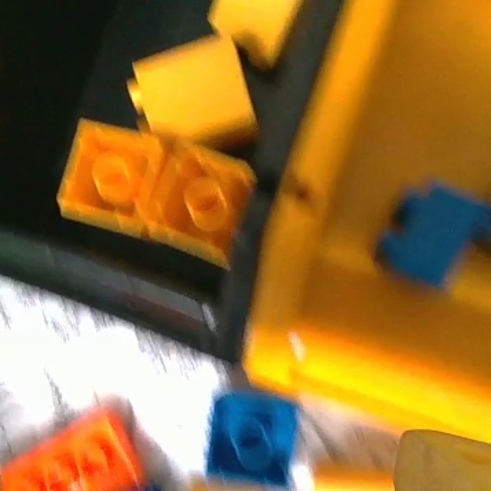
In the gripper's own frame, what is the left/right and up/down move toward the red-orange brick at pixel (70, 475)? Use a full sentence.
Centering the claw on the red-orange brick at pixel (70, 475) means moving it 4.9 cm left and 9.9 cm down.
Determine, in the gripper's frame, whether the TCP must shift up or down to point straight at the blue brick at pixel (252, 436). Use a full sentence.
To aim directly at the blue brick at pixel (252, 436), the end effector must shift, in its own frame, down.
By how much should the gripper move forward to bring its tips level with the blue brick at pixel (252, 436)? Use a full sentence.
The blue brick at pixel (252, 436) lies ahead of the gripper tips, along the gripper axis, by 7.8 cm.
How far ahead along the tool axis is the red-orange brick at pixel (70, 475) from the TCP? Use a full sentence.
Only counting the approach direction, the red-orange brick at pixel (70, 475) is forward of the fingertip plane by 8.7 cm.
